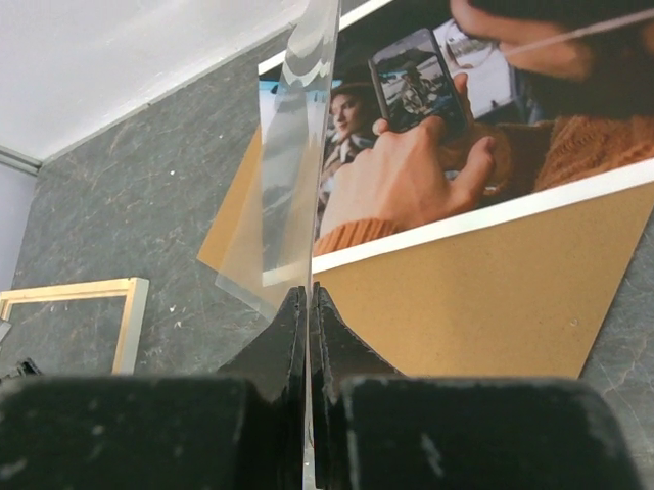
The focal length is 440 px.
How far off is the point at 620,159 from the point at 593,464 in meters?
0.343

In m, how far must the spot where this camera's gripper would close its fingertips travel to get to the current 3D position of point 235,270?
0.359

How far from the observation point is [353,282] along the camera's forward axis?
0.402 meters

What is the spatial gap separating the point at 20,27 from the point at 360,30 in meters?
0.486

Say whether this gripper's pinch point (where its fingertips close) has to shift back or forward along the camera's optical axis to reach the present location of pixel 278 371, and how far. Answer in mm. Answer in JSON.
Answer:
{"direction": "back", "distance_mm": 71}

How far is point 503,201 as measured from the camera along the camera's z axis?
13.69 inches

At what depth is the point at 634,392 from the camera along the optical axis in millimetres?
274

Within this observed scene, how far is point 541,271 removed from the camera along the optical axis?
319mm

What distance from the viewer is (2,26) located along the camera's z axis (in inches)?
23.69

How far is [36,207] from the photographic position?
0.862m

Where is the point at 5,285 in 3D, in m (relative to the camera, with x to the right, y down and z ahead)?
(-0.661, 0.083, 0.880)

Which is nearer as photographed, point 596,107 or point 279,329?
point 279,329

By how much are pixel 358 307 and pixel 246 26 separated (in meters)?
0.430

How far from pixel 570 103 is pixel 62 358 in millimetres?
722

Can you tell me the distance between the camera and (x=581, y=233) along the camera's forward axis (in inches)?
12.26

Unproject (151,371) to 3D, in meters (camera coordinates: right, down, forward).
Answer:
(-0.213, 0.153, 0.528)

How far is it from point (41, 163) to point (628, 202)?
1.065 metres

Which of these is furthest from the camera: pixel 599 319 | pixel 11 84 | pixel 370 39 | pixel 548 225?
pixel 11 84

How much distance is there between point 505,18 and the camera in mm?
392

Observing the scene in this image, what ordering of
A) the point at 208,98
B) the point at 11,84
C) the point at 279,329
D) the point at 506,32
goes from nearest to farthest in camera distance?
the point at 279,329
the point at 506,32
the point at 208,98
the point at 11,84

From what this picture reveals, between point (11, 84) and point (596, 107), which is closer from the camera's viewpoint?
point (596, 107)

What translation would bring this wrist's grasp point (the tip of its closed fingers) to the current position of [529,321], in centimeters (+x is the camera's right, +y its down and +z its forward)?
(14.9, 3.6, 16.5)

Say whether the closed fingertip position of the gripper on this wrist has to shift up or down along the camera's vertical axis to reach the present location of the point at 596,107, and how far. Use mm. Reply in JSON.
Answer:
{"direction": "up", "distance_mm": 118}

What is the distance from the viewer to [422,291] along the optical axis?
1.194ft

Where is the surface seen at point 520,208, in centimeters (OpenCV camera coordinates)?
(14.7, -2.7, 33.9)

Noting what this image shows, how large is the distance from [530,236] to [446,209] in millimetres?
70
